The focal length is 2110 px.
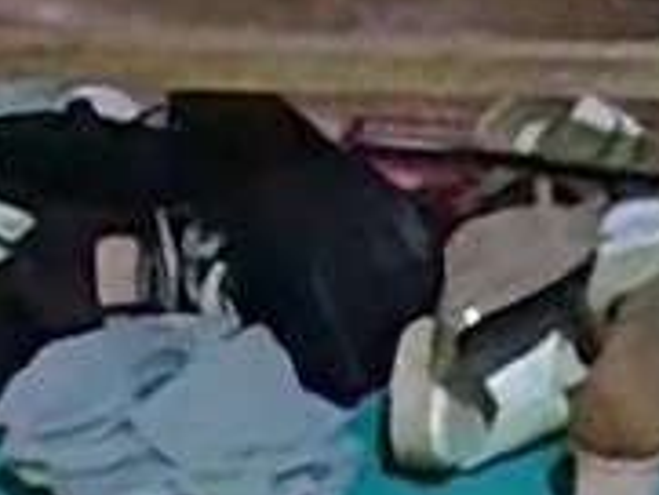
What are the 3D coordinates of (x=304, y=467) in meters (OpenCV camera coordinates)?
(-0.015, 0.125, 1.199)

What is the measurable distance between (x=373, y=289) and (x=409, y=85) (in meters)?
0.195

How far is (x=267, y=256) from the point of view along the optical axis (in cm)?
142.2

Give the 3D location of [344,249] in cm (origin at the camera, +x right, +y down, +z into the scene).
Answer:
(1.0, 0.1, 141.4)

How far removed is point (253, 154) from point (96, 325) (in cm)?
16.2

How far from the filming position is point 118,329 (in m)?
1.282

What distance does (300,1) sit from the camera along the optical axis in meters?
1.411

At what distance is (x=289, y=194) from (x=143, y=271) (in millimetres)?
109

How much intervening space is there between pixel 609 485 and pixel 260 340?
0.769 ft

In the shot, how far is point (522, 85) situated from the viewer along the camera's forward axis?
1.269 meters

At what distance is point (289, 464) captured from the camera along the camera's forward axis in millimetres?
1198

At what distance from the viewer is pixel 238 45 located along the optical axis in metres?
1.332

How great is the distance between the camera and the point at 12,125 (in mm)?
1432

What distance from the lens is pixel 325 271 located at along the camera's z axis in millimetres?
1431

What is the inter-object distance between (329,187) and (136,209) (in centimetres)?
13.2

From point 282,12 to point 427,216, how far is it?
0.170m

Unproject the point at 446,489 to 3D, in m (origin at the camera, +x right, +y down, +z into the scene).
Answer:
(0.067, 0.140, 1.226)

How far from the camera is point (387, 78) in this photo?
4.200 ft
